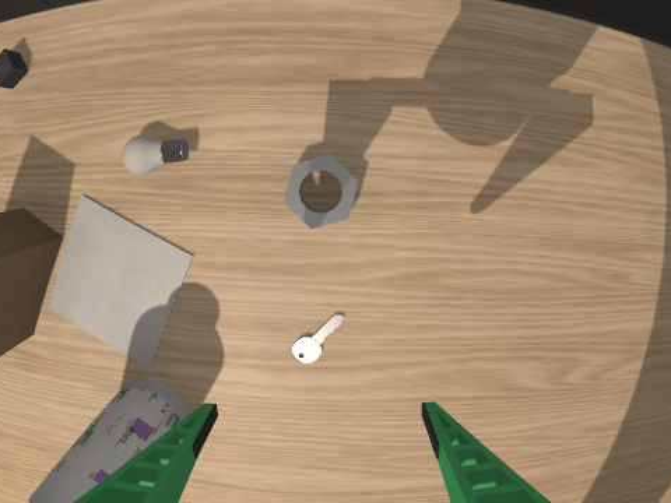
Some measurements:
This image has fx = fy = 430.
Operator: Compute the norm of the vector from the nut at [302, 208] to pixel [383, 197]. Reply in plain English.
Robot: That's roughly 5.3 centimetres.
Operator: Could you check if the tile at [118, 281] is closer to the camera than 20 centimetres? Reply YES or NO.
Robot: NO
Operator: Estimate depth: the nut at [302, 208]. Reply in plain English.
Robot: The nut at [302, 208] sits about 24.7 centimetres away.
